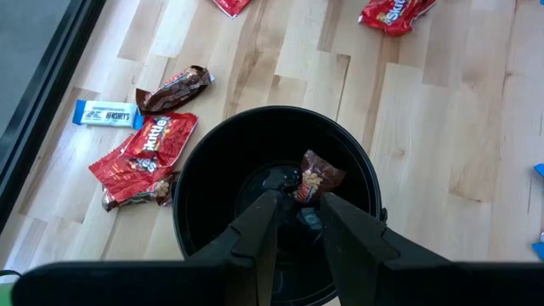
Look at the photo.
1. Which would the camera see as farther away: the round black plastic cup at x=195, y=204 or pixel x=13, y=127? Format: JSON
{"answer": "pixel x=13, y=127"}
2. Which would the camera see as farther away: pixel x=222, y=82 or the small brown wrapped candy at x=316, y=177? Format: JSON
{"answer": "pixel x=222, y=82"}
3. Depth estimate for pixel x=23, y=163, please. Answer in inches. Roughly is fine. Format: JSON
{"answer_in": 13}
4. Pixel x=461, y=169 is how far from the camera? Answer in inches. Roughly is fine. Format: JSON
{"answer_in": 12}
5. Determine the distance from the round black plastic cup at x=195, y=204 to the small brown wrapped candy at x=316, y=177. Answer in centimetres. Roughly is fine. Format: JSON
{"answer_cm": 10}
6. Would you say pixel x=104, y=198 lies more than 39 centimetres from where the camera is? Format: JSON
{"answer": false}
